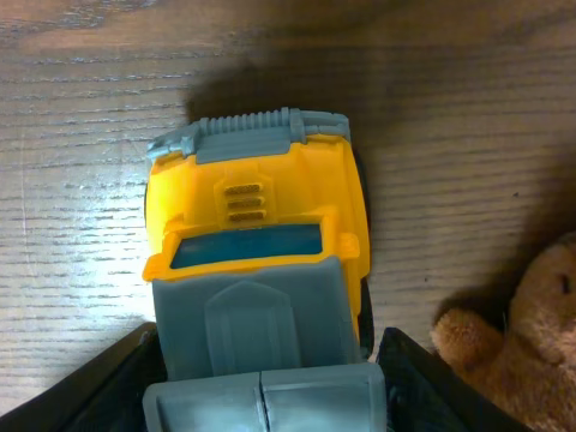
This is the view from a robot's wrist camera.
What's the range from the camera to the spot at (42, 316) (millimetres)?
154 mm.
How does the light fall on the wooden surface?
There is a bright, pale glare on the wood at the left, while other parts are darker.
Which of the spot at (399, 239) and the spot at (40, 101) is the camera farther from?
The spot at (399, 239).
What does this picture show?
It shows a yellow and grey toy truck on a wooden surface between dark gripper fingers, with part of a fuzzy brown soft toy beside it.
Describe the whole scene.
A yellow and grey toy truck sits on a dark wooden surface with visible grain, seen from above. A fuzzy brown soft toy is partly in view at the right edge. Dark gripper fingers reach in from the bottom of the picture on either side of the truck.
